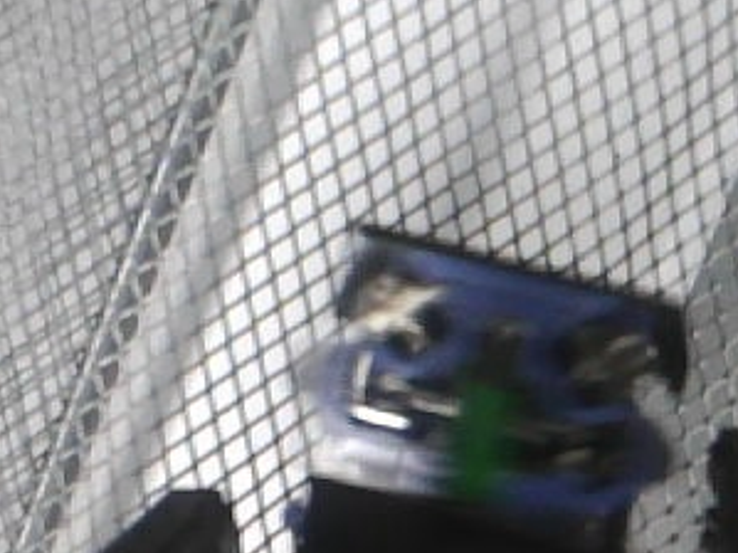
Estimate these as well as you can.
more distant of the spot at <312, 334> / the spot at <480, 492>: spot at <312, 334>
viewer distance to the spot at <339, 77> (mm): 234
straight-line distance the spot at <339, 77> to the spot at <480, 492> (mm): 137
range to the spot at <75, 166> (mm): 235
the spot at <517, 146> camera range (mm): 232
the spot at <25, 356> depth estimate (mm): 242
